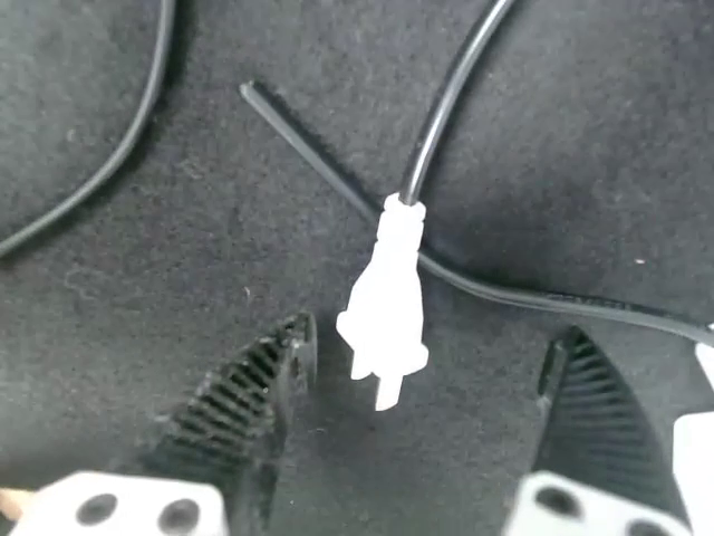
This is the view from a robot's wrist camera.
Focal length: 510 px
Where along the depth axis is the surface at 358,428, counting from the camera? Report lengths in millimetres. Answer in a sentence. The distance from the camera to the surface at 358,428 is 156 mm.
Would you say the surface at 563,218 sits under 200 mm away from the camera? Yes
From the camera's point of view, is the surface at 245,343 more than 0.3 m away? No
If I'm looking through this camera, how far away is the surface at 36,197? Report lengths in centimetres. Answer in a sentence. The distance between the lens and the surface at 36,197 is 11.9 cm.
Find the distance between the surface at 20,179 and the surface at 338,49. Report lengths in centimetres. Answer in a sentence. From the surface at 20,179 to the surface at 338,49 it is 7.8 cm.
